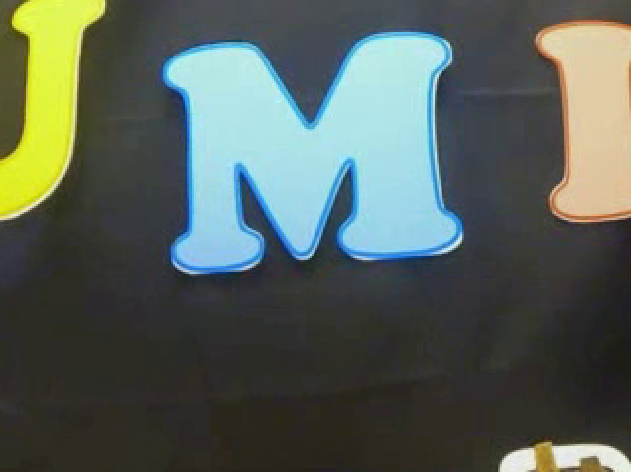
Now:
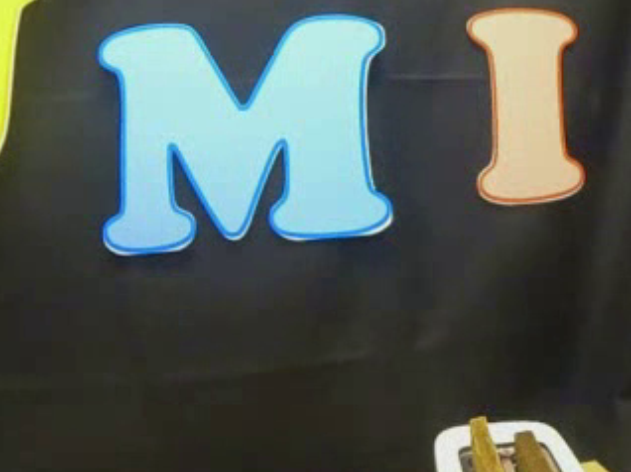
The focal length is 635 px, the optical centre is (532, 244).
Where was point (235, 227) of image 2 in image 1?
[303, 246]
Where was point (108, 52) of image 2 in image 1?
[172, 71]
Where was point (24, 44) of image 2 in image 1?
[87, 64]
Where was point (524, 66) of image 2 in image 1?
[595, 80]
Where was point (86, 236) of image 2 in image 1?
[154, 255]
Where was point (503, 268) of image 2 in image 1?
[575, 287]
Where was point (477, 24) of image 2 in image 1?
[546, 38]
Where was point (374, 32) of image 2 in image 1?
[440, 48]
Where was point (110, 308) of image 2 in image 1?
[178, 325]
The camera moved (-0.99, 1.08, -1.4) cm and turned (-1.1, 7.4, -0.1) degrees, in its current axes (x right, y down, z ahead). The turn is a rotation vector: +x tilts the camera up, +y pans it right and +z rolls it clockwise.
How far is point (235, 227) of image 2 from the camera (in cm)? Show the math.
Same point in image 1: (303, 246)
Lens distortion: too large to triangulate
Depth ≈ 69.1 cm
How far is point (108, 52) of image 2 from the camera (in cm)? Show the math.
Same point in image 1: (172, 71)
Lens distortion: too large to triangulate
Depth ≈ 59.1 cm
